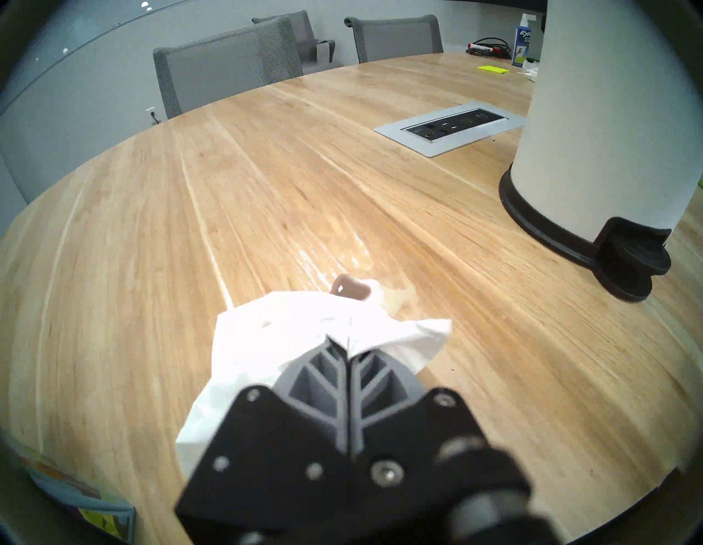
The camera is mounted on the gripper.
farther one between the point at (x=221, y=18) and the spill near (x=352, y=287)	the point at (x=221, y=18)
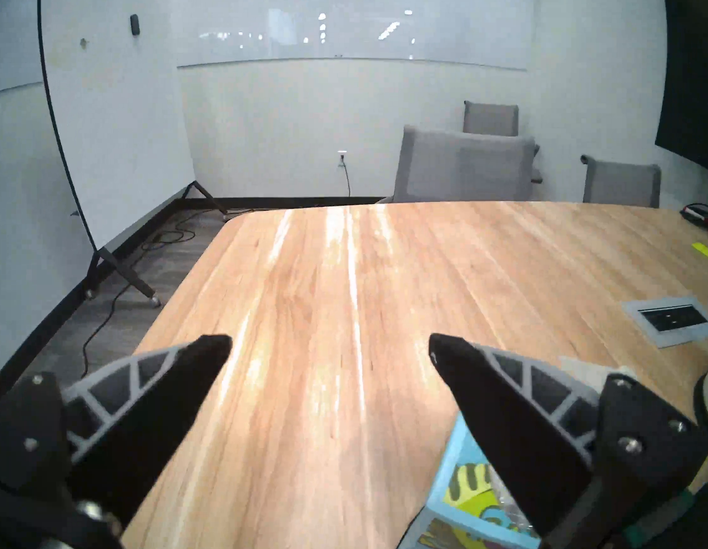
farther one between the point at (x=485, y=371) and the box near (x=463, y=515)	the box near (x=463, y=515)
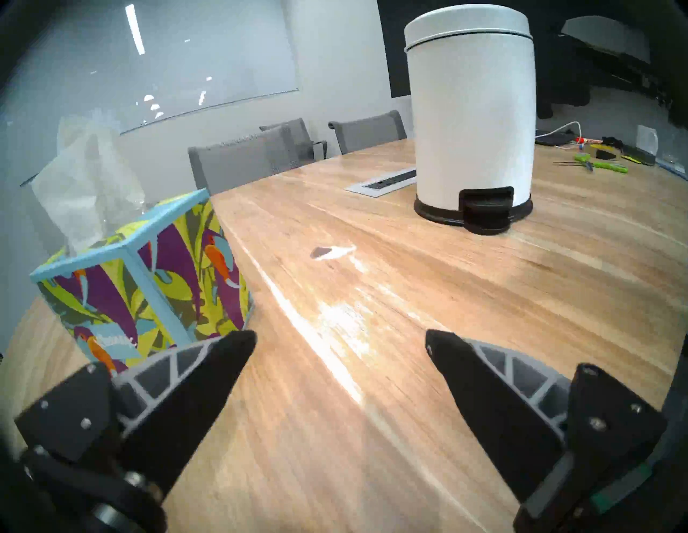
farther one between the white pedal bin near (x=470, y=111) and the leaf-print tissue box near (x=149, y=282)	the white pedal bin
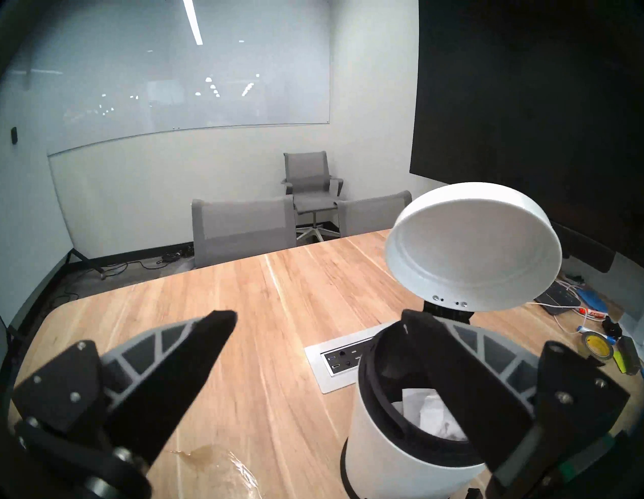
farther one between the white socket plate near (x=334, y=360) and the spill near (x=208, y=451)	the white socket plate
